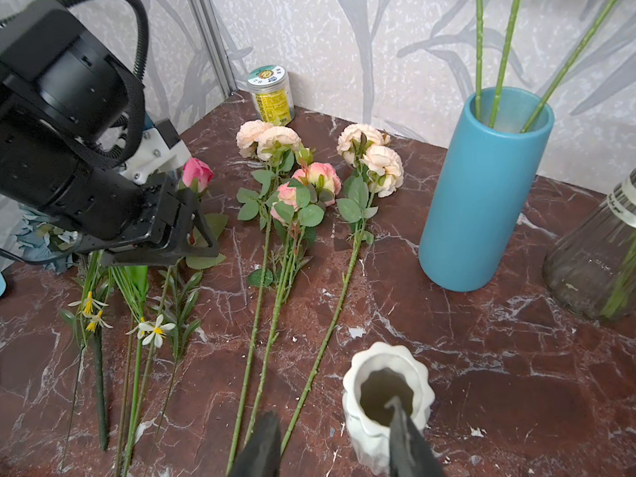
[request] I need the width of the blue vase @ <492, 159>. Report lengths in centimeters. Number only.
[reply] 8.2
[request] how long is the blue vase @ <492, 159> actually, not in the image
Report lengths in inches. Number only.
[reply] 8.6
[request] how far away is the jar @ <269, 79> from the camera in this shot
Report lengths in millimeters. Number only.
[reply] 621
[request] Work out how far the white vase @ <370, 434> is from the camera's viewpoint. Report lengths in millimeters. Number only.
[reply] 177
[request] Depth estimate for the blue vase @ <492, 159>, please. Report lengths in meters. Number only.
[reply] 0.269
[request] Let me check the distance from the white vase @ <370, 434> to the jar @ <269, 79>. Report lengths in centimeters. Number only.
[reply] 61.4
